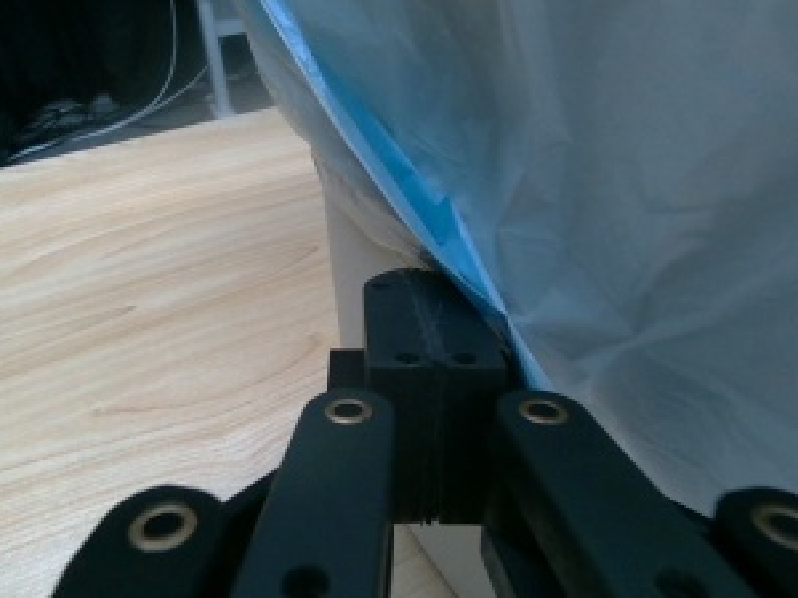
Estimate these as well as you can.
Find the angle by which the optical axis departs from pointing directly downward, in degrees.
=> around 46 deg
